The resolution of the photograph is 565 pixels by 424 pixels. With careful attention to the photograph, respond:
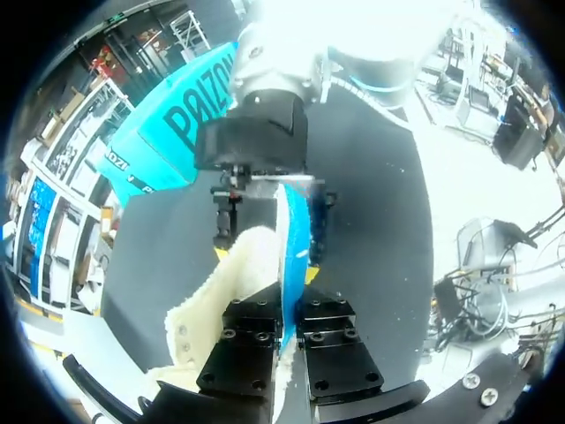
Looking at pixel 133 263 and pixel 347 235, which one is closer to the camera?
pixel 347 235

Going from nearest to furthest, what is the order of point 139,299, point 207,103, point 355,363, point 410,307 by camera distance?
point 355,363
point 410,307
point 139,299
point 207,103

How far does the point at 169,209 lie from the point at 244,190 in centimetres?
21.4

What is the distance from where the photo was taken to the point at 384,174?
0.223 metres

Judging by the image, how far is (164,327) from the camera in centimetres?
20.1

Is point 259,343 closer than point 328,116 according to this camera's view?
Yes

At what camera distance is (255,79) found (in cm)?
13.6

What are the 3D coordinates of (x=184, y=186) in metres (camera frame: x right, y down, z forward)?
(-0.190, -0.057, 0.304)

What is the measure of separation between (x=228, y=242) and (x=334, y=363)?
0.554 feet

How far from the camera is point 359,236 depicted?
0.199 m

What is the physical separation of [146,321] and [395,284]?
0.371m

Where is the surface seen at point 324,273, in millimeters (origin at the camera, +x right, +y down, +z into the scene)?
(39, 60, 192)

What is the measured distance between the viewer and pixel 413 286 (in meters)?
0.161

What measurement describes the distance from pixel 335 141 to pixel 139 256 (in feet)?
1.338

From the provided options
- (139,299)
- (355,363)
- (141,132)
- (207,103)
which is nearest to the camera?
(355,363)

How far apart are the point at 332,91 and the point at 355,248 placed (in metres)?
0.336

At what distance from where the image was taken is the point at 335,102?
30.7 cm

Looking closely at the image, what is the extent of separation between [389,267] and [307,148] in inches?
7.88

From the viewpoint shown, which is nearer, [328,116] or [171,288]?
[171,288]

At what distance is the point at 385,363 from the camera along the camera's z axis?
13.3 centimetres

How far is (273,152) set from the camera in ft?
0.395

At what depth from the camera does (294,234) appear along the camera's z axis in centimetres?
9.6

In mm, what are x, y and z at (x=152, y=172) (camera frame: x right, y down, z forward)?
(-253, -84, 274)
